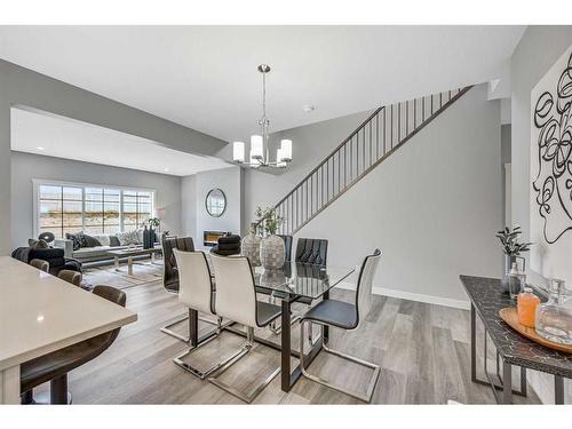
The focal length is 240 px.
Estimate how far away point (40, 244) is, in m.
3.871
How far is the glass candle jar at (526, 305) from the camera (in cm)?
113.3
